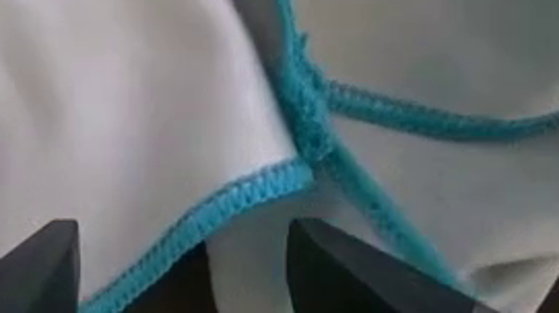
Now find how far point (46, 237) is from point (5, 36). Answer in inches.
2.6 in
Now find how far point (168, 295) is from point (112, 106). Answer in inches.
2.1 in
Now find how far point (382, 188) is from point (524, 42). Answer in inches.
1.6 in
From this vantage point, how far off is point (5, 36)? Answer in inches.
5.4 in
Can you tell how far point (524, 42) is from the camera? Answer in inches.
5.8 in
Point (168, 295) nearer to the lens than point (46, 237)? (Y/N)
N
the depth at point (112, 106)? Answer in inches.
5.6 in
